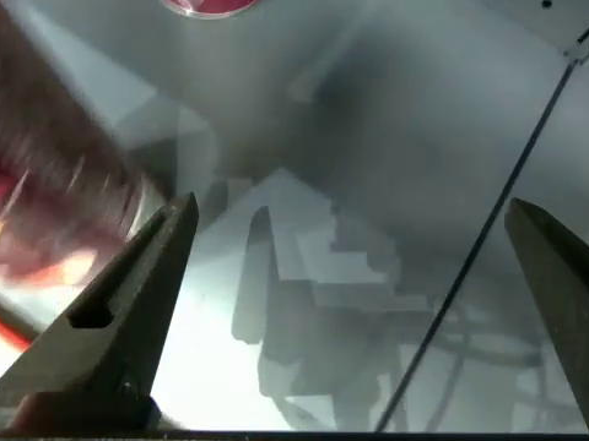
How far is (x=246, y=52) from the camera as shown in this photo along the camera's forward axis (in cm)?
23.6

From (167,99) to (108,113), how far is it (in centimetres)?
3.2

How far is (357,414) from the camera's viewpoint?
18.2 cm

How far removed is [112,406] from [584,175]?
0.27 m

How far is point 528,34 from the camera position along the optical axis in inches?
9.84

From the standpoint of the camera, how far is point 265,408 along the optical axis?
18.1 cm

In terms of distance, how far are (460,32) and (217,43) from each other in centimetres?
15.5

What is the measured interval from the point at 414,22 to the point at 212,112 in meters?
0.14

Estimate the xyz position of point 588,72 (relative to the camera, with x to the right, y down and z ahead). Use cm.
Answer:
(19.4, -9.8, 24.7)

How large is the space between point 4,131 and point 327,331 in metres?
0.15

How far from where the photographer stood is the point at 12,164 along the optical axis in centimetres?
9.3

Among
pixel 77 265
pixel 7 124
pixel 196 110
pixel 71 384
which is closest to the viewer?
pixel 71 384

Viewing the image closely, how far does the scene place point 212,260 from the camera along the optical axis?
7.83 inches

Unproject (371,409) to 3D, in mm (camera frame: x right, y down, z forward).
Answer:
(36, 89, 183)

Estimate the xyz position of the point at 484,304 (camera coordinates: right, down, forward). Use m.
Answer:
(0.100, 0.044, 0.202)

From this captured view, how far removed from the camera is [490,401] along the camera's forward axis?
0.19 metres

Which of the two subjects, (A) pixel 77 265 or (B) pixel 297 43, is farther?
(B) pixel 297 43

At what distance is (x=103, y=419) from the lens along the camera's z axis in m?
0.07

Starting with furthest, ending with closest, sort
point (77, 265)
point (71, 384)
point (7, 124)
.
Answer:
1. point (77, 265)
2. point (7, 124)
3. point (71, 384)

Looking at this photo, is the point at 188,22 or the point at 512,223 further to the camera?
the point at 188,22

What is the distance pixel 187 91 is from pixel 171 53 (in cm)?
2.9

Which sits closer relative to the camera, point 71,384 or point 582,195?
point 71,384

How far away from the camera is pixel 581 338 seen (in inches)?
3.22
